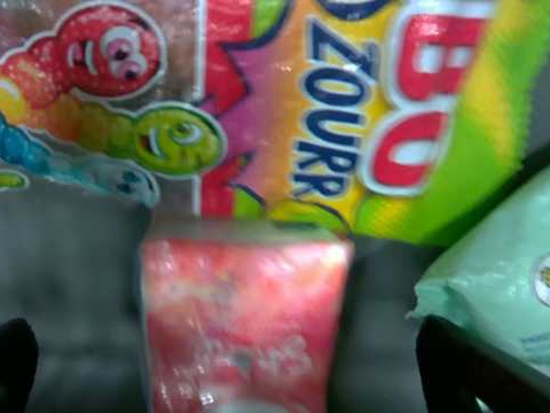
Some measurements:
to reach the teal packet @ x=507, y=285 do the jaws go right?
yes
